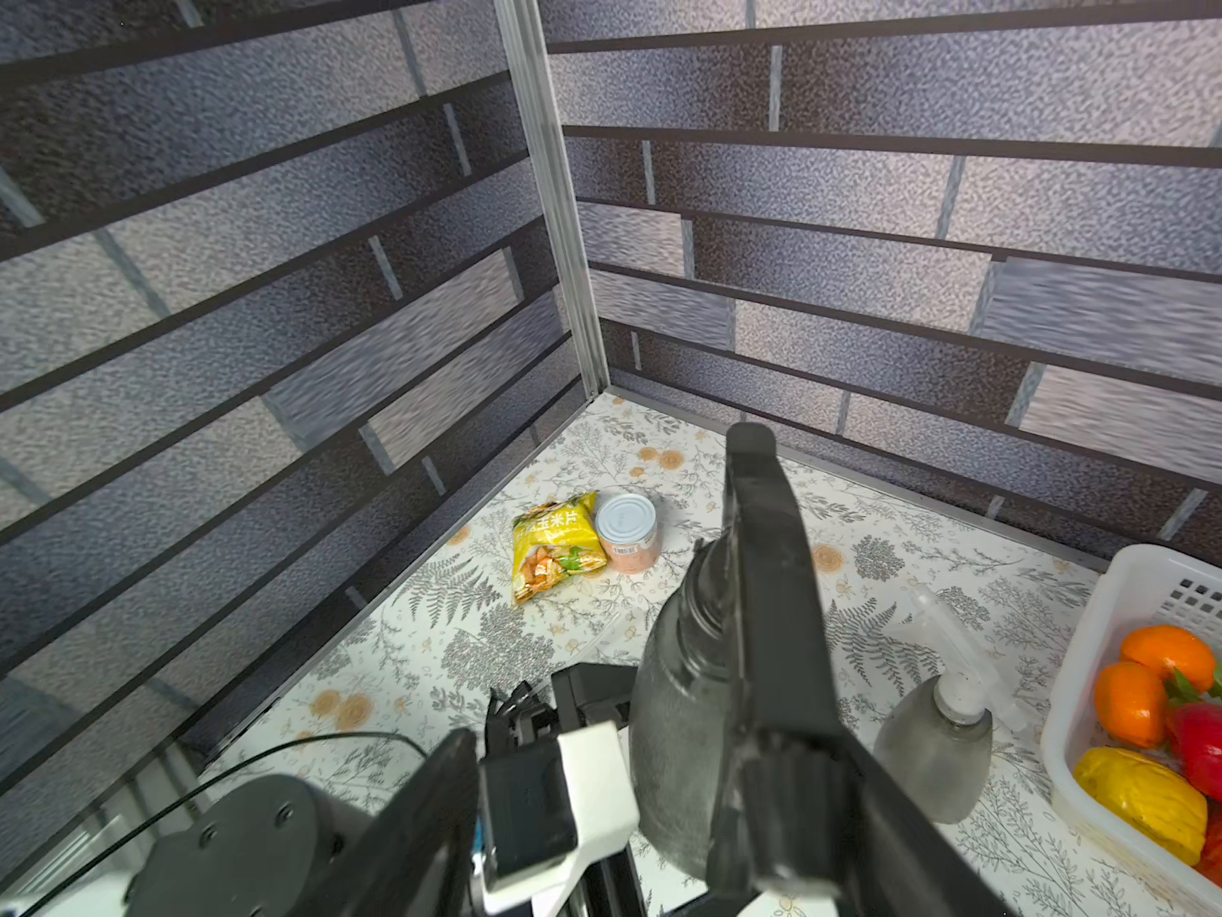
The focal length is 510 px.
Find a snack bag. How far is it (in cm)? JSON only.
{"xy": [555, 539], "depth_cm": 64.0}
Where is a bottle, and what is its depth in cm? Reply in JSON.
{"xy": [932, 746], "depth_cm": 37.7}
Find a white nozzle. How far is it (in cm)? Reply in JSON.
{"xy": [973, 689], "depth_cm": 34.3}
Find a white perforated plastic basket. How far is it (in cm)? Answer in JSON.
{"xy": [1171, 578], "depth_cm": 46.8}
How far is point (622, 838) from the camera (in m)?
0.16
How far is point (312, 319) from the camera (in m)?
0.55
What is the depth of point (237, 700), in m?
0.61
